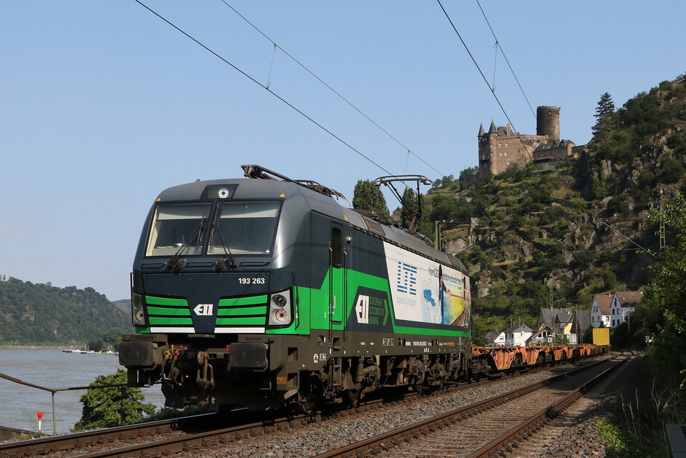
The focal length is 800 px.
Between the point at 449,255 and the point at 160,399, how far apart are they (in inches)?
986

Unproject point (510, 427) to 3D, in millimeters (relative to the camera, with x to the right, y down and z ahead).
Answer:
(3085, 3660, 14735)

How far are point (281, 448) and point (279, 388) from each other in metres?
1.30

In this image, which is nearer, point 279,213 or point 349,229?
point 279,213

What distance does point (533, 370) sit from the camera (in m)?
42.8

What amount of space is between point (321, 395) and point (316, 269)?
111 inches

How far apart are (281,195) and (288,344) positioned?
8.07 ft

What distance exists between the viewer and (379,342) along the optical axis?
1671 cm

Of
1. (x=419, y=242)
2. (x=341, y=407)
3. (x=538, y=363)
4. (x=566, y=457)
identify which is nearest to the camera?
(x=566, y=457)

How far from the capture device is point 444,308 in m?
22.9

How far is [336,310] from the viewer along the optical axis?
14.3m

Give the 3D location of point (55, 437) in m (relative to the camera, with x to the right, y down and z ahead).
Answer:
(-3.87, 2.80, 10.67)

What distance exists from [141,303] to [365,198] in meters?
62.2

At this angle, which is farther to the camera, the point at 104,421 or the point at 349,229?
the point at 104,421

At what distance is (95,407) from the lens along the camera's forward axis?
27.0 m

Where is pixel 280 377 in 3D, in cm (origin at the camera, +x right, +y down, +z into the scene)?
(-98, 231, 1242)

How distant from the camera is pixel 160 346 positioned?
41.1ft

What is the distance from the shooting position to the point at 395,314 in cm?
1793

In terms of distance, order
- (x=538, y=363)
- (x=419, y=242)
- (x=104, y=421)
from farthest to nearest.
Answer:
(x=538, y=363) → (x=104, y=421) → (x=419, y=242)

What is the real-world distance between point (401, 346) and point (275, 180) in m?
6.32

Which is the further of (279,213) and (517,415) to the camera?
(517,415)

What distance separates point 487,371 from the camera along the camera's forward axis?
1273 inches

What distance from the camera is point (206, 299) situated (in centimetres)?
1253
